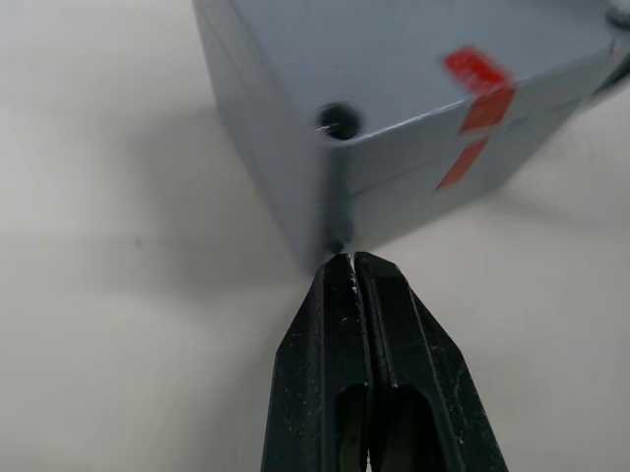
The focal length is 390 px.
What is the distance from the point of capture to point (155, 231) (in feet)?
0.350

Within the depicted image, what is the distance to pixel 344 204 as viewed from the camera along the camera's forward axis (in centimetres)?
7.6

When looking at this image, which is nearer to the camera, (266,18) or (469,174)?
(266,18)

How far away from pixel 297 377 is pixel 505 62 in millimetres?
68

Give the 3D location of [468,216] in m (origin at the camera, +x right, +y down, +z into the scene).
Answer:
(0.047, -0.006, 0.118)

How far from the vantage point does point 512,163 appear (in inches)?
4.04

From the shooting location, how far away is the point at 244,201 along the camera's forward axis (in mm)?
113

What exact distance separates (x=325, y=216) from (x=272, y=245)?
0.115 ft

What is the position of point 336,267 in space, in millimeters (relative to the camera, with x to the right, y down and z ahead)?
(4, 7, 82)

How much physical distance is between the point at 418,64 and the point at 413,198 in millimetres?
31

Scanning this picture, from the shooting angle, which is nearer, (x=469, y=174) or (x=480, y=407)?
(x=480, y=407)

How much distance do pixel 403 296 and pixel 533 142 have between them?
5.8 centimetres

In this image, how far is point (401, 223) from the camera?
10.0 centimetres

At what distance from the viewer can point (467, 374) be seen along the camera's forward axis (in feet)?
0.200

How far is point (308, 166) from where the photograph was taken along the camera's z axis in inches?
2.66

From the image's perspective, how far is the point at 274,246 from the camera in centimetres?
10.8

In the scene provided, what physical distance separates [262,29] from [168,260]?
0.063 m

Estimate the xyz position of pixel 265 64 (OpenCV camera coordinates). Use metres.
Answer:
(-0.009, -0.030, 0.068)

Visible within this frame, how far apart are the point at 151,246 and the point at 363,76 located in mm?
72

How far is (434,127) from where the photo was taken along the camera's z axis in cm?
7.0
